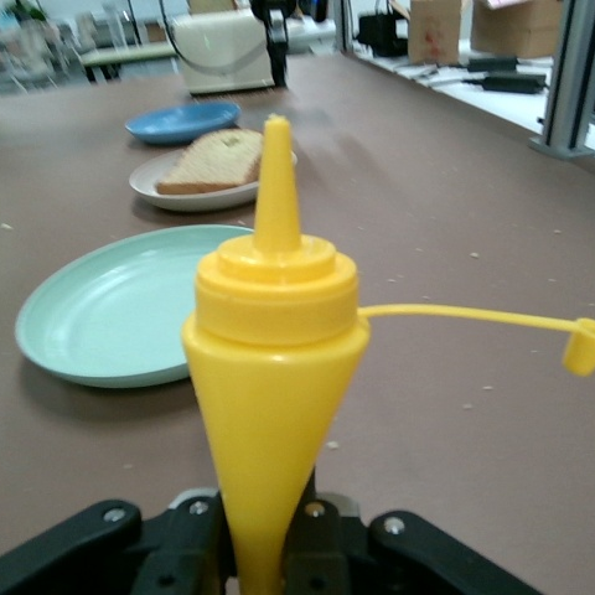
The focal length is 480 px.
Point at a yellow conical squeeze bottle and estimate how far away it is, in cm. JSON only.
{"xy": [277, 331], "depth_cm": 9.8}
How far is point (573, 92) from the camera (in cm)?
54.4
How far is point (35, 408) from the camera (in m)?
0.291
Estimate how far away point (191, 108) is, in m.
0.896
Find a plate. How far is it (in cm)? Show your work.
Location: (180, 124)
Edge pixels: (130, 133), (238, 115)
Span in the image = sqrt((238 - 130)^2 + (133 - 115)^2) = 109 px
Actual span ≈ 18.0 cm
Distance from the camera = focal length * actual span / span in the image = 480 * 18.0 / 109 = 79.3 cm
